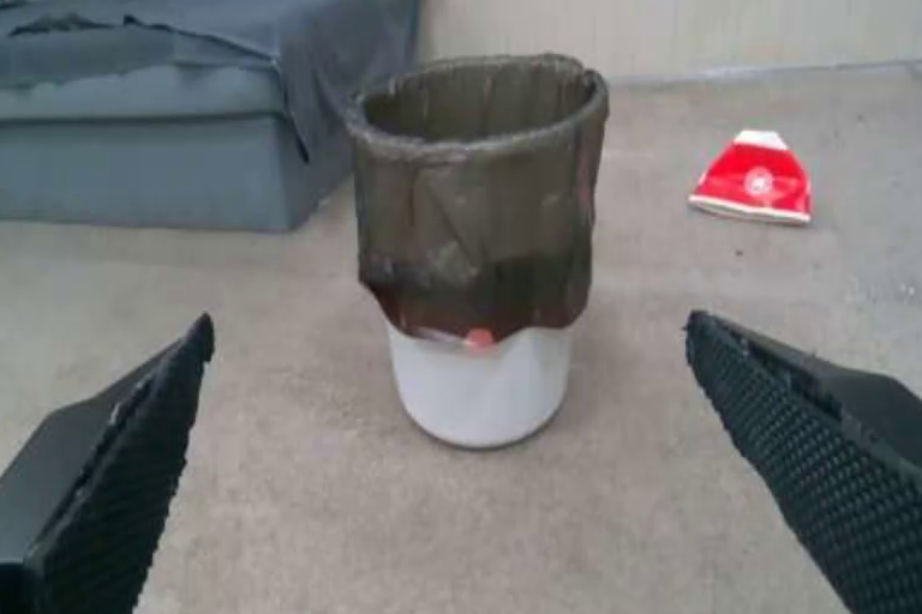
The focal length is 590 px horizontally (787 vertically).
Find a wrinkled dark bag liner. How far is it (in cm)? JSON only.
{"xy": [476, 149], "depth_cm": 41.6}
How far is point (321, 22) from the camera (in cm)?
106.3
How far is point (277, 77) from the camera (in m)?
0.964
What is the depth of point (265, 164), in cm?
105.0
